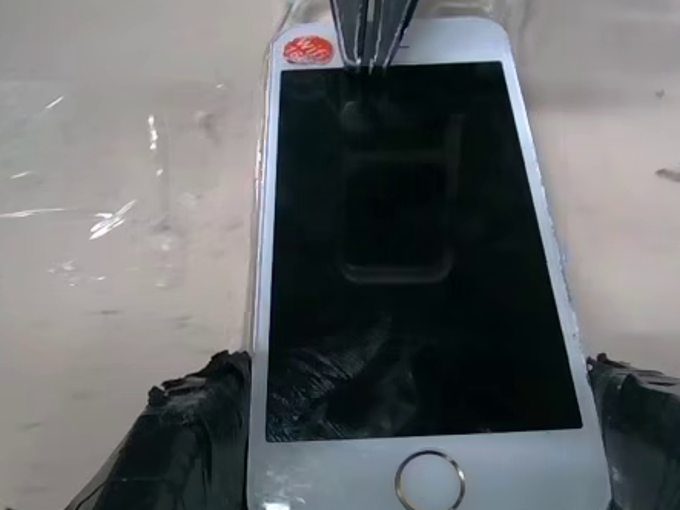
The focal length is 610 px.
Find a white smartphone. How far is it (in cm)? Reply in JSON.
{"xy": [422, 409], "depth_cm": 9.6}
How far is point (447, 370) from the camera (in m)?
0.100
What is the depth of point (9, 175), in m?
0.137
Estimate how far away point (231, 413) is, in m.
0.087
